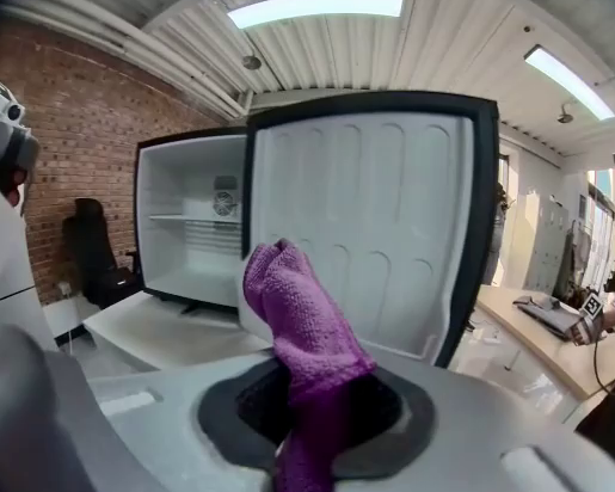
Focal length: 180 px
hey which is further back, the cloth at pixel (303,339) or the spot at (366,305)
Farther: the spot at (366,305)

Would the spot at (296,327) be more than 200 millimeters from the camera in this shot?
no

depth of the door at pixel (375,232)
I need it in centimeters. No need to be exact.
24 centimeters.

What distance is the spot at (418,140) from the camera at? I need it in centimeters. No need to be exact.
The depth is 19 centimeters.

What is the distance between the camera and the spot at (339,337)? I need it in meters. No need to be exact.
Its depth is about 0.08 meters.

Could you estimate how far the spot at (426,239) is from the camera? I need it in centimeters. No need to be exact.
Around 20 centimeters.

